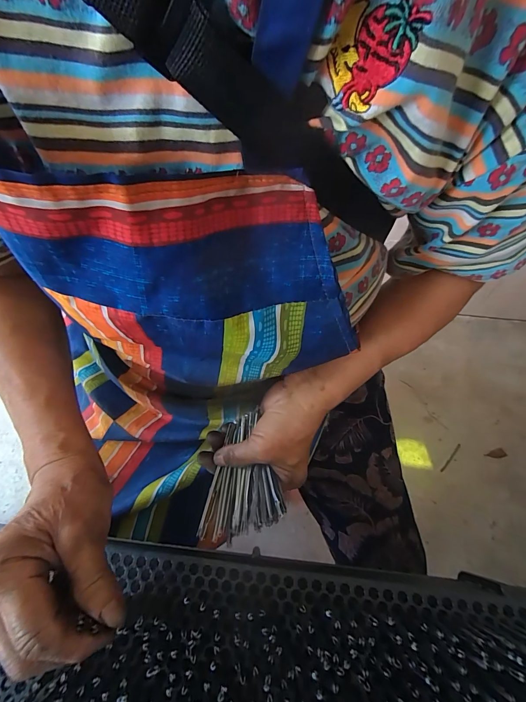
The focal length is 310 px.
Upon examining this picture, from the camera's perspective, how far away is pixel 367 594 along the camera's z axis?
265 mm

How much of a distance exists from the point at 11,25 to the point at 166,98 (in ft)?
0.190

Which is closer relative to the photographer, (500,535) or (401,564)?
(401,564)

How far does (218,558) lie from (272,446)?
4.52 inches

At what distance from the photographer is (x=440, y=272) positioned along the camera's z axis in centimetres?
29.5

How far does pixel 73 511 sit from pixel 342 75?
26.7 cm

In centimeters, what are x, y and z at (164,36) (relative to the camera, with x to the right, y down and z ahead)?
(-3.7, -11.7, 11.6)

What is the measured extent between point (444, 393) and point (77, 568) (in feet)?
3.571

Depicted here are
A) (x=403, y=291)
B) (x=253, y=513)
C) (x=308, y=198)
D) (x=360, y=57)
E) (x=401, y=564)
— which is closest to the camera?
(x=360, y=57)

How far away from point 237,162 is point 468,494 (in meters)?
1.064

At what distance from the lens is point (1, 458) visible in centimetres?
95.9

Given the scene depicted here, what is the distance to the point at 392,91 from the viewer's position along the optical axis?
0.126 metres

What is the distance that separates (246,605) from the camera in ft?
0.856

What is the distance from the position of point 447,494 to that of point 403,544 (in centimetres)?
64.2

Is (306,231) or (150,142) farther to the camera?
(306,231)

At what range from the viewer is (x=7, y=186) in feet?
0.351

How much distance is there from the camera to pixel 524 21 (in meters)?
0.125

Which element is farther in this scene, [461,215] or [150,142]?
[461,215]

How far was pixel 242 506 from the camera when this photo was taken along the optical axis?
0.937 feet

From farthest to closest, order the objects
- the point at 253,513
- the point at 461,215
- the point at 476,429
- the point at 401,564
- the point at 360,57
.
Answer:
the point at 476,429 > the point at 401,564 > the point at 253,513 > the point at 461,215 > the point at 360,57

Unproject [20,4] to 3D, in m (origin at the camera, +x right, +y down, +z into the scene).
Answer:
(-0.088, -0.126, 0.113)

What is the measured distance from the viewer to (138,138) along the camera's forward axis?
0.142 meters

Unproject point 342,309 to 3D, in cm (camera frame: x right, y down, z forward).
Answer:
(4.9, -2.6, 19.6)
